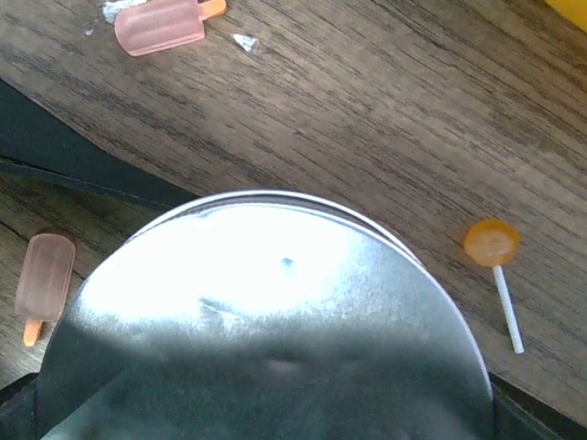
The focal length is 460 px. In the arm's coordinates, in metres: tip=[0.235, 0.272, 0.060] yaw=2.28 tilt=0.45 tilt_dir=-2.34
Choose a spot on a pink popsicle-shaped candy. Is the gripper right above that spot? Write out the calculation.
Pink popsicle-shaped candy: pixel (168, 21)
Where the gripper would land: (256, 401)
Offset right in the image ≈ -0.030 m
Offset up in the image ≈ 0.102 m
Image right, in the arm's axes = (cos(yaw), sin(yaw)) = (cos(2.28), sin(2.28)) = (-0.651, 0.759)
Image up, in the arm's axes = (-sin(yaw), cos(yaw)) = (-0.759, -0.651)
Move = offset right × image right + offset up × image up = -0.030 × (-0.651, 0.759) + 0.102 × (-0.759, -0.651) = (-0.058, -0.089) m
New position = tip + move = (0.235, 0.272) + (-0.058, -0.089) = (0.177, 0.183) m
Distance to move = √((-0.058)² + (-0.089)²) = 0.106 m
Lined up (within 0.02 m)? 0.106 ≥ 0.02, so no
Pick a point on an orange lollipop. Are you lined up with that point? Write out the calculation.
Orange lollipop: pixel (492, 241)
Where the gripper would land: (256, 401)
Offset right in the image ≈ 0.067 m
Offset up in the image ≈ 0.033 m
Image right, in the arm's axes = (cos(yaw), sin(yaw)) = (cos(2.28), sin(2.28)) = (-0.651, 0.759)
Image up, in the arm's axes = (-sin(yaw), cos(yaw)) = (-0.759, -0.651)
Move = offset right × image right + offset up × image up = 0.067 × (-0.651, 0.759) + 0.033 × (-0.759, -0.651) = (-0.069, 0.029) m
New position = tip + move = (0.235, 0.272) + (-0.069, 0.029) = (0.166, 0.301) m
Distance to move = √((-0.069)² + 0.029²) = 0.075 m
Lined up (within 0.02 m)? 0.075 ≥ 0.02, so no
